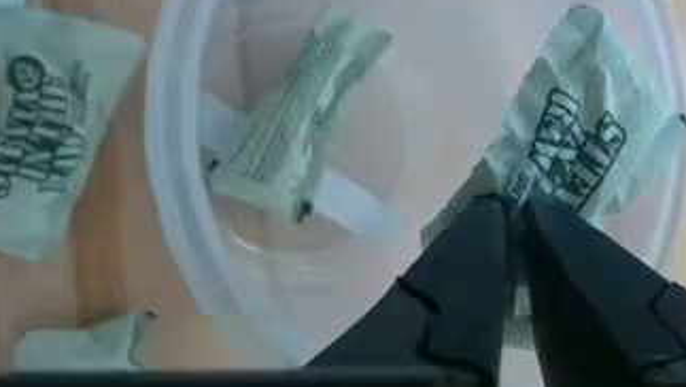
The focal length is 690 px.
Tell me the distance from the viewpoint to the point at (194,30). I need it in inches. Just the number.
4
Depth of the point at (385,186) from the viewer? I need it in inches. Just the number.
8
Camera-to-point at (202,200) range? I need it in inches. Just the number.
4
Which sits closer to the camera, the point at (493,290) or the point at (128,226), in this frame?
point at (493,290)
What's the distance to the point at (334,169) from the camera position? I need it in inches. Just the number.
8
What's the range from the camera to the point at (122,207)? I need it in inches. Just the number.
7
